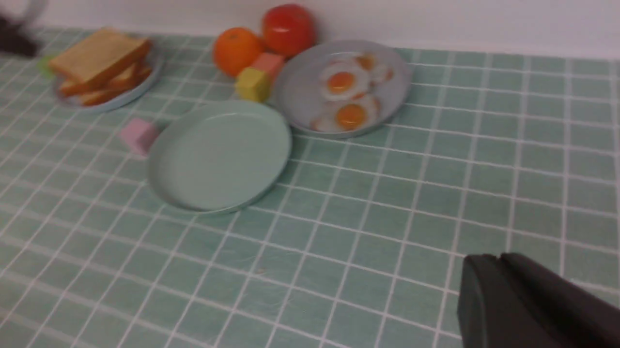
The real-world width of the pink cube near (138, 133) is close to 4cm.
